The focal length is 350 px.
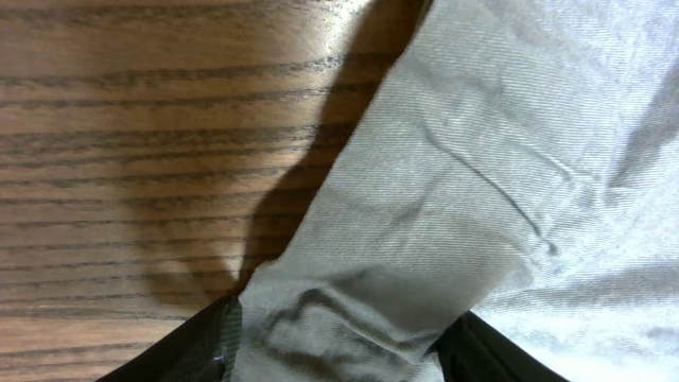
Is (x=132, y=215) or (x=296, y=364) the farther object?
(x=296, y=364)

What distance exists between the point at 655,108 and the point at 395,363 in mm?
105

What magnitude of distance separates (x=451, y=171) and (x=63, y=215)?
3.73 inches

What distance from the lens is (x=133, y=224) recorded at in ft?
0.27

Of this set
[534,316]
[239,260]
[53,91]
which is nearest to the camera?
[53,91]

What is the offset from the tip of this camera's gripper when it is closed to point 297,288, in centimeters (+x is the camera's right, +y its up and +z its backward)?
(-1.1, 0.6, -0.4)

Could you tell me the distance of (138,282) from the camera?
3.46 inches

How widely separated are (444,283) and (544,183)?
0.04 m

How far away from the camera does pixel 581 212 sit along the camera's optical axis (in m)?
0.10

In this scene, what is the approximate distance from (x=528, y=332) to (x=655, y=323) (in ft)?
0.15

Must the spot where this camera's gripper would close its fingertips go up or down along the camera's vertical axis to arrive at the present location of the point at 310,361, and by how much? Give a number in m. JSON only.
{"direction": "down", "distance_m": 0.020}

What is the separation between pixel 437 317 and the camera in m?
0.10

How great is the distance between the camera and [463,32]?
0.08m

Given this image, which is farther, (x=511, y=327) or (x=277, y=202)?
(x=511, y=327)

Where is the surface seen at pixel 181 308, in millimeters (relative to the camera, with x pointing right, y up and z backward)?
(-43, -32, -93)

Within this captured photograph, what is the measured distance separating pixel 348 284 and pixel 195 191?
0.162 ft

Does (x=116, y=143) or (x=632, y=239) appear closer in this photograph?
(x=116, y=143)

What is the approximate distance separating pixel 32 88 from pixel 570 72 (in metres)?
0.12

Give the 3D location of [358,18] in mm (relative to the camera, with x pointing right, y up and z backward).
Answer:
(4, 38, -76)

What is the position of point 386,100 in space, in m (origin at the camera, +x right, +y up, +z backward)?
(0.011, 0.022, -0.083)

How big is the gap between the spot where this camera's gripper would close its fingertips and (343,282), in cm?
0.9

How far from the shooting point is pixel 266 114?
0.08 metres

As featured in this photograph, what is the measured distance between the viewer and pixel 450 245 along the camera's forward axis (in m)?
0.10

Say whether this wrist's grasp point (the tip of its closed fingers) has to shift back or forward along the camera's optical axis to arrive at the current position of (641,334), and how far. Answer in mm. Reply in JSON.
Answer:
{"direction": "forward", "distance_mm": 27}

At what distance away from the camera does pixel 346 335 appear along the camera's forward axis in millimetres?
106

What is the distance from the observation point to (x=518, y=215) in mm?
98

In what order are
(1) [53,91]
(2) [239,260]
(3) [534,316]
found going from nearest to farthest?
(1) [53,91], (2) [239,260], (3) [534,316]
